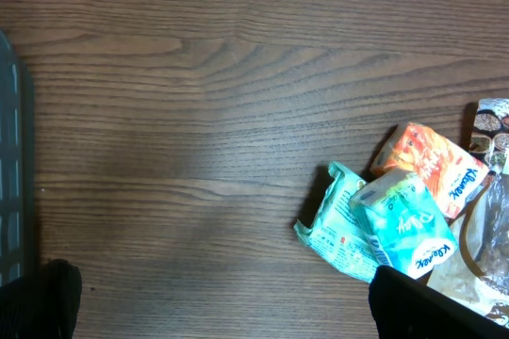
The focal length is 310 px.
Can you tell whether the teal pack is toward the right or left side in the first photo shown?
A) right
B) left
A
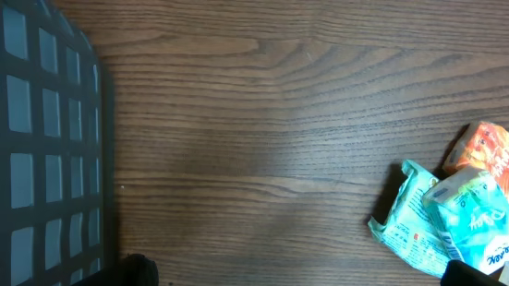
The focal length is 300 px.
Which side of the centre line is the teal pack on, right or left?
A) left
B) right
B
